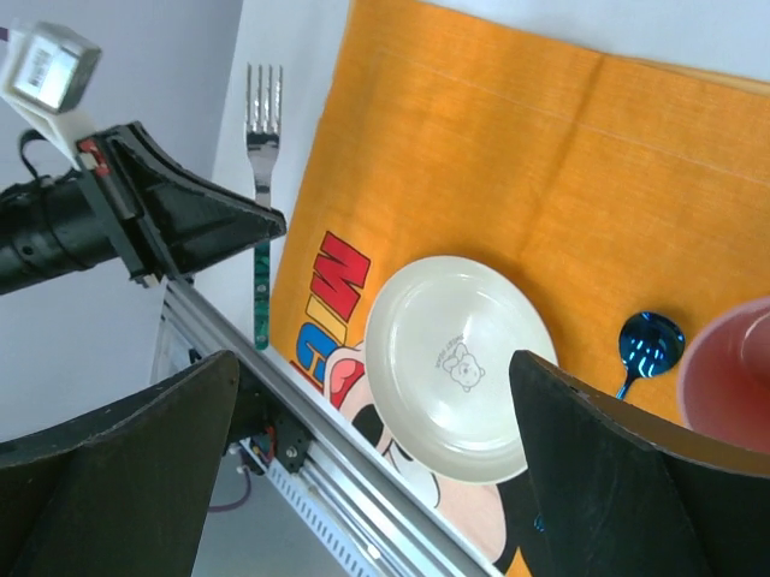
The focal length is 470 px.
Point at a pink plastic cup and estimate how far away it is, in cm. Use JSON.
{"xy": [723, 390], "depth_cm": 23.6}
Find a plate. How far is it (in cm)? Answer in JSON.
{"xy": [448, 323], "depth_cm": 42.7}
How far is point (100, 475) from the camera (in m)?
0.074
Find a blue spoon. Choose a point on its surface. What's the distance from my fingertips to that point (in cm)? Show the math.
Where the fingertips would meet: at (373, 356), depth ≈ 14.9 cm
Blue spoon: at (651, 337), depth ≈ 30.4 cm
Forward = object depth − fingertip depth = 30.4 − 14.9 = 15.5 cm
Right of the fingertips ≈ 17.7 cm
Down from the fingertips ≈ 0.9 cm
Distance = √(forward² + right² + down²) = √(15.5² + 17.7² + 0.9²) = 23.5 cm
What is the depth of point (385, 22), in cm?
45.0
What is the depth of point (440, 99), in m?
0.417
